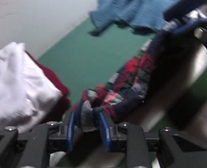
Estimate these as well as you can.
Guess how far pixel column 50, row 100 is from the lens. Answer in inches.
It's roughly 9.2 in from the lens.
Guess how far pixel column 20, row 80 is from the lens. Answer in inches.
It's roughly 9.4 in from the lens.
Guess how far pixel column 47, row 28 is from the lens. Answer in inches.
It's roughly 15.9 in from the lens.
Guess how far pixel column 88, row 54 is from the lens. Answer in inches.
It's roughly 13.7 in from the lens.
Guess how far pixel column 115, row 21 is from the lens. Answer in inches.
It's roughly 14.6 in from the lens.
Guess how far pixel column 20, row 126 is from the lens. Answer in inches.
It's roughly 9.0 in from the lens.
